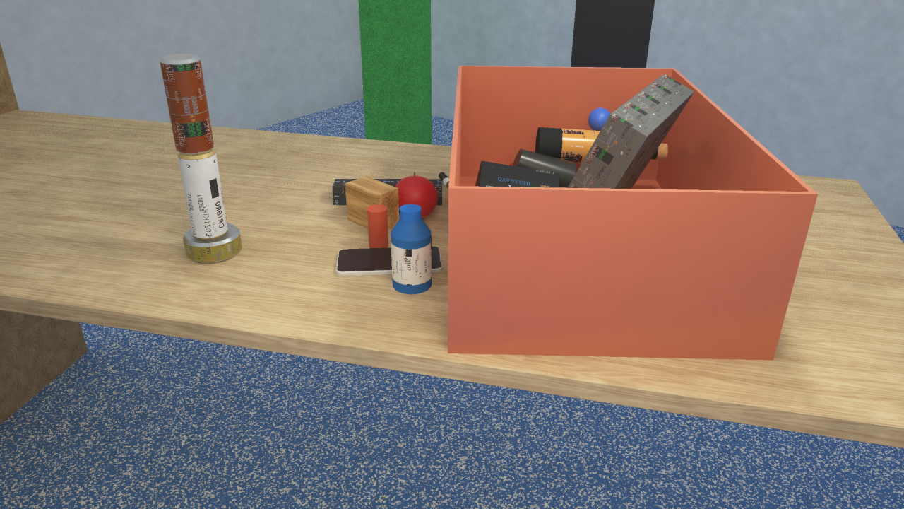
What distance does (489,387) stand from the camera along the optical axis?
2019 mm

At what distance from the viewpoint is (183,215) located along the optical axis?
122.3 centimetres

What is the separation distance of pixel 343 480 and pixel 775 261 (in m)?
1.226

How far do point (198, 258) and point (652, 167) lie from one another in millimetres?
856

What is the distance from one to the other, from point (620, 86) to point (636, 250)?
60.1 centimetres

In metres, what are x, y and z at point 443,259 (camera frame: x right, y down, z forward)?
(-0.013, 0.008, 1.084)

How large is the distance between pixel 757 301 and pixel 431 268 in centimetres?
44.9

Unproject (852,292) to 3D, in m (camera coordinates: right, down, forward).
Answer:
(0.576, 0.054, 1.005)

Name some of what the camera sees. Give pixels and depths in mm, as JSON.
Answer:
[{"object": "can", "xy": [203, 195], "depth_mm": 1026}, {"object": "cylinder", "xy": [378, 226], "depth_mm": 1093}]

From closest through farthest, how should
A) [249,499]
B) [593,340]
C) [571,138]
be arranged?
[593,340]
[571,138]
[249,499]

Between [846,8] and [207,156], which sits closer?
[207,156]

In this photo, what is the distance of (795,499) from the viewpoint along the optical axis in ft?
5.423

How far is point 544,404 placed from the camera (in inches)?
76.82

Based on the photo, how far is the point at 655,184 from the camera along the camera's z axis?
136.2 cm

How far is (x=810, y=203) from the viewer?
76.1cm

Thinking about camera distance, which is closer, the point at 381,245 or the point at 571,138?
the point at 381,245

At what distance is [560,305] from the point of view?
32.66 inches

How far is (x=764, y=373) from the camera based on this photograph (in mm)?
834
